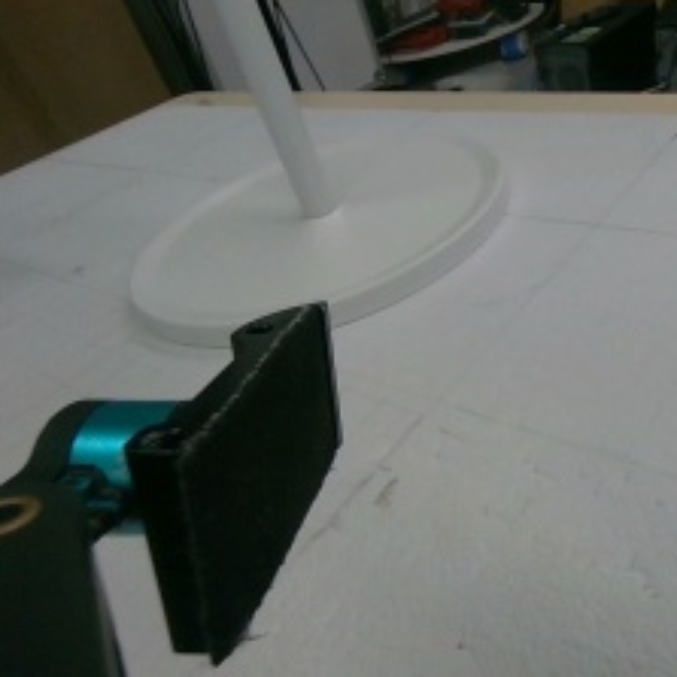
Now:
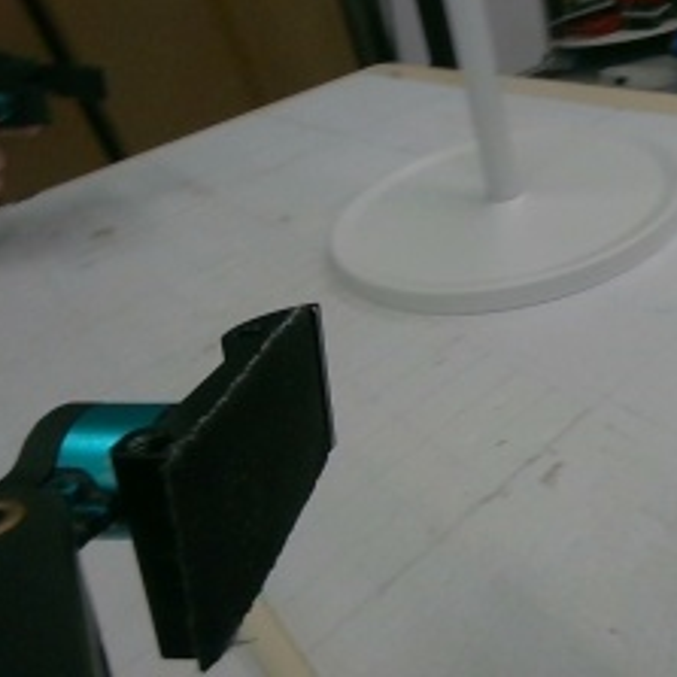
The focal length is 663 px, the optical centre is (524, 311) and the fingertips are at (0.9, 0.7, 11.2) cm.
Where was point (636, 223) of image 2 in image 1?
[456, 220]
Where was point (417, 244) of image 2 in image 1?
[228, 274]
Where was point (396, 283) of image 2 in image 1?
[205, 320]
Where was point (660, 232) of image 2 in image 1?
[482, 225]
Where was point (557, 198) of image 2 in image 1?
[374, 207]
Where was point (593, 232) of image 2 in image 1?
[413, 235]
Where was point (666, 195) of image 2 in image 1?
[485, 189]
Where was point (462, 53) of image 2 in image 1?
[246, 63]
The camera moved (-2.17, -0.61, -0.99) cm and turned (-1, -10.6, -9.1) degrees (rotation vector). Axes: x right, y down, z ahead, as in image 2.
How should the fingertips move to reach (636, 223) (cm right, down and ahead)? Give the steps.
Same point in image 1: (456, 220)
Lens distortion: small
Without the rotation = (456, 220) rotated by (1, 10.6, 9.1) degrees = (595, 208)
Parallax in x = 595 - 636 = -41 px
Pixels from centre = 595 - 524 = 71 px
Depth = (focal length * move right - pixels from centre * move ahead) / parallax = (663 * (-2.17) - 71 * (-0.99)) / (-41) = (-1438.71 - (-70.29)) / (-41) = -1368.42 / (-41) = 33.4 cm
Right of the camera = (x - centre x) * depth / focal length = (636 - 524) * 33.4 / 663 = 5.6 cm
Down from the camera = (y - centre y) * depth / focal length = (223 - 311) * 33.4 / 663 = -4.4 cm
Offset = (right, down, depth) - fingertips = (5.6, -4.4, 33.4) - (0.9, 0.7, 11.2) = (4.7, -5.1, 22.2) cm
Would closing now pinch that exact spot? no
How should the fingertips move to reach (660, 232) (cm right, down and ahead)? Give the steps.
Same point in image 1: (482, 225)
Lens distortion: small
Without the rotation = (482, 225) rotated by (1, 10.6, 9.1) degrees = (620, 217)
Parallax in x = 620 - 660 = -40 px
Pixels from centre = 620 - 524 = 96 px
Depth = (focal length * move right - pixels from centre * move ahead) / parallax = (663 * (-2.17) - 96 * (-0.99)) / (-40) = (-1438.71 - (-95.04)) / (-40) = -1343.67 / (-40) = 33.6 cm
Right of the camera = (x - centre x) * depth / focal length = (660 - 524) * 33.6 / 663 = 6.9 cm
Down from the camera = (y - centre y) * depth / focal length = (232 - 311) * 33.6 / 663 = -4.0 cm
Offset = (right, down, depth) - fingertips = (6.9, -4.0, 33.6) - (0.9, 0.7, 11.2) = (6.0, -4.7, 22.4) cm
Would closing now pinch that exact spot? no
